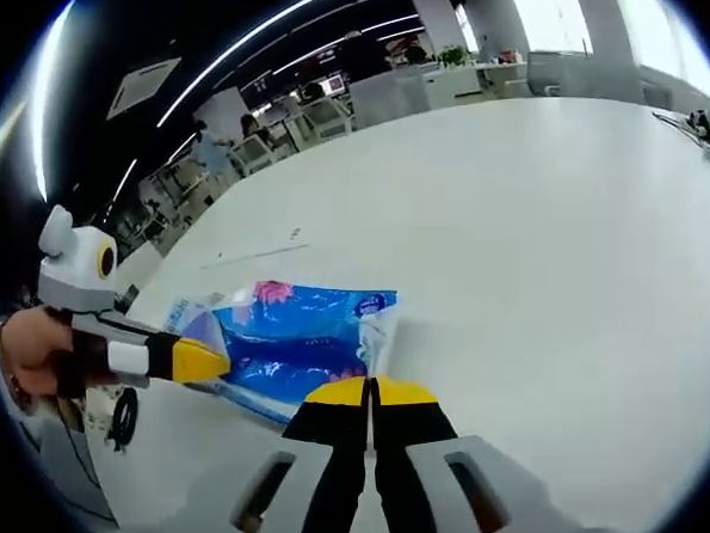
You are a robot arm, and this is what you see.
The surface at (315, 116) lies at roughly 2332 mm from the camera.
The surface at (533, 206) lies at roughly 214 mm from the camera.
The surface at (222, 270) lies at roughly 399 mm from the camera.
The surface at (525, 414) lies at roughly 103 mm from the camera.
The surface at (283, 275) lies at roughly 305 mm from the camera.
The surface at (483, 146) lies at roughly 351 mm from the camera.
